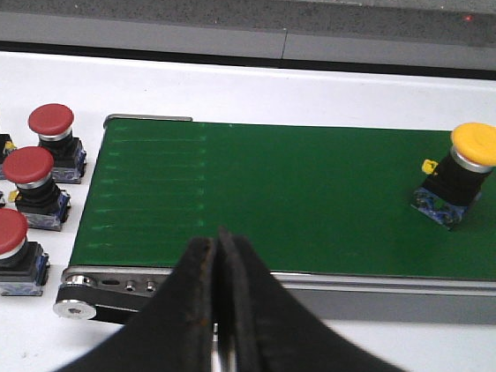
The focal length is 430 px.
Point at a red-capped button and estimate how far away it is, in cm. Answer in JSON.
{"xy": [51, 119], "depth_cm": 37.4}
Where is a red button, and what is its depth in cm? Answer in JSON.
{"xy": [28, 165], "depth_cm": 33.9}
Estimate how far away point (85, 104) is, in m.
0.501
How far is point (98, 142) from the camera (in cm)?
46.3
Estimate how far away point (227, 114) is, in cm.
50.2
